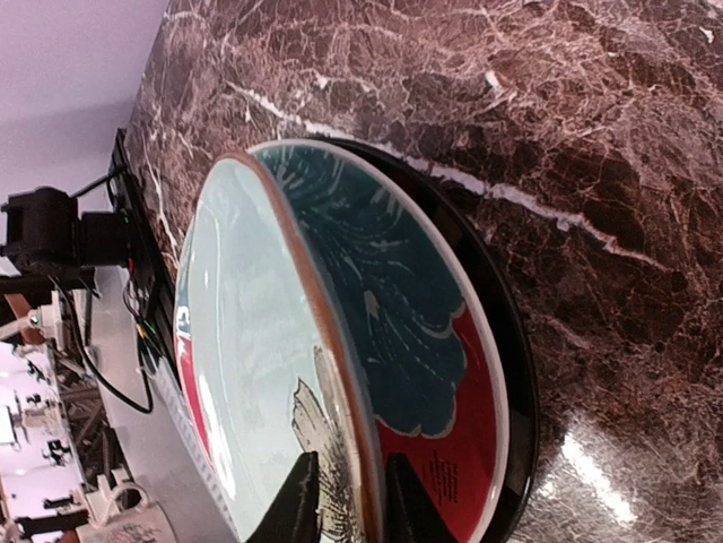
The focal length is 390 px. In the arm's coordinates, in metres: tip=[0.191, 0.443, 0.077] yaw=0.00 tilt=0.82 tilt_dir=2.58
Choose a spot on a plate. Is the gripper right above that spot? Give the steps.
Plate: at (415, 319)
Going straight down, the gripper lands at: (428, 424)
Offset right in the image: about -0.005 m
Offset up in the image: about 0.036 m
Image right, in the arm's axes = (cos(yaw), sin(yaw)) = (cos(0.00), sin(0.00)) = (1.000, 0.000)
Image up, in the arm's axes = (-sin(yaw), cos(yaw)) = (0.000, 1.000)
Move = offset right * image right + offset up * image up = -0.005 * (1.000, 0.000) + 0.036 * (0.000, 1.000) = (-0.005, 0.036) m
New position = tip + move = (0.191, 0.443) + (-0.005, 0.036) = (0.186, 0.479) m
Distance to move = sqrt((-0.005)^2 + 0.036^2) = 0.036 m
Lined up (within 0.02 m)? 0.036 >= 0.02, so no
